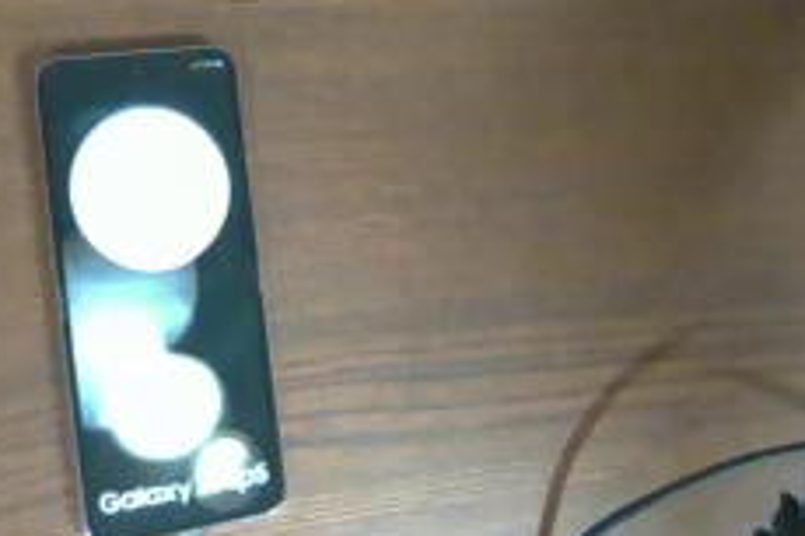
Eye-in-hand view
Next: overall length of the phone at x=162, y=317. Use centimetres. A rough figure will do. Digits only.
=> 17
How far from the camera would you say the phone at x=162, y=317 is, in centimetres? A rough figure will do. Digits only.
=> 39
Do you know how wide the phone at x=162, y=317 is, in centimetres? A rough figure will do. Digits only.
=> 7
